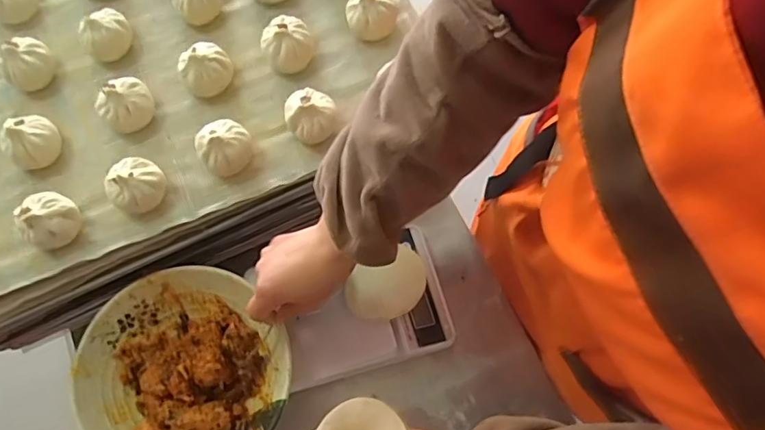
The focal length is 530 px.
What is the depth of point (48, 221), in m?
0.50
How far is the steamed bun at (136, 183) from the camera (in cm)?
52.7
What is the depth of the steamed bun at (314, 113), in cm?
54.5
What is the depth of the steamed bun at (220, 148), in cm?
53.9
